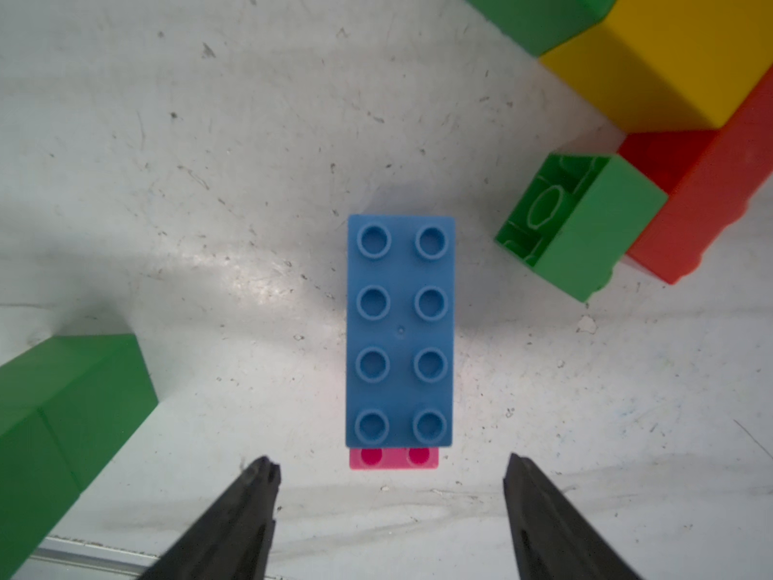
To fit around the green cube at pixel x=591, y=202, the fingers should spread 3.6 cm.
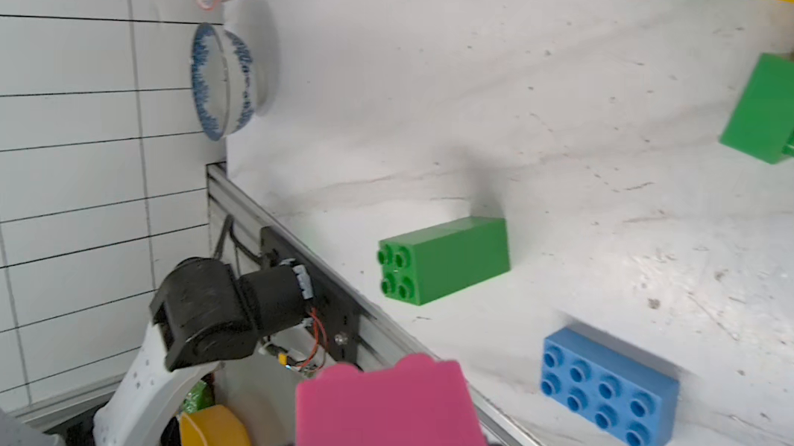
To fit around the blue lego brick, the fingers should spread 3.4 cm.
